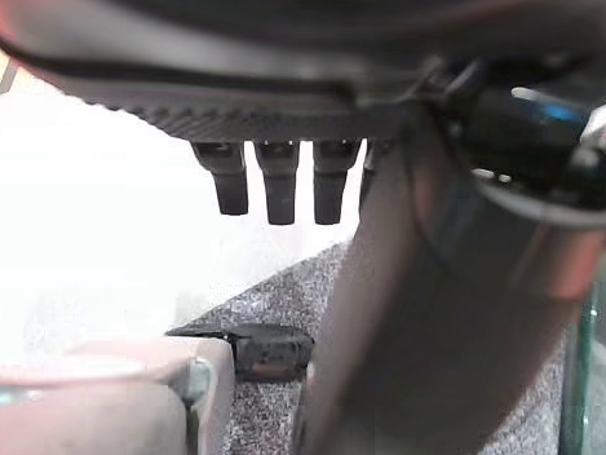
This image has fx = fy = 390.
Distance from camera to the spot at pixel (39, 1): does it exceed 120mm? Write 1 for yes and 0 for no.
0

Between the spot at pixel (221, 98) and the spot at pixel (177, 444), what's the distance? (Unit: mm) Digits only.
158

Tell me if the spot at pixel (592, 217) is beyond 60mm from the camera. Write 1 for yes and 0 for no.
0

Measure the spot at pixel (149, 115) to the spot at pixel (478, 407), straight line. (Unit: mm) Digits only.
75

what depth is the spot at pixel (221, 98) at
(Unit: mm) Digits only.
61

